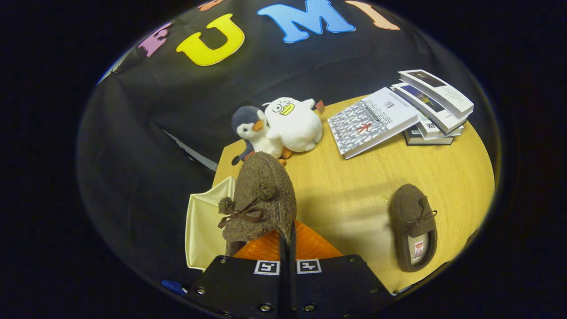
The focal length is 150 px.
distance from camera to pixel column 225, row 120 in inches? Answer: ~27.8 in
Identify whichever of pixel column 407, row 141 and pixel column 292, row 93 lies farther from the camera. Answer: pixel column 292, row 93
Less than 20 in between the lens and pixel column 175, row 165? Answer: no
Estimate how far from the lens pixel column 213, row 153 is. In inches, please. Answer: ~36.6 in
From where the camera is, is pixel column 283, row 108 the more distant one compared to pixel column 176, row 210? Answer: no
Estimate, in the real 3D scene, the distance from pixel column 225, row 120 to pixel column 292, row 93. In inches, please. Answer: ~15.4 in
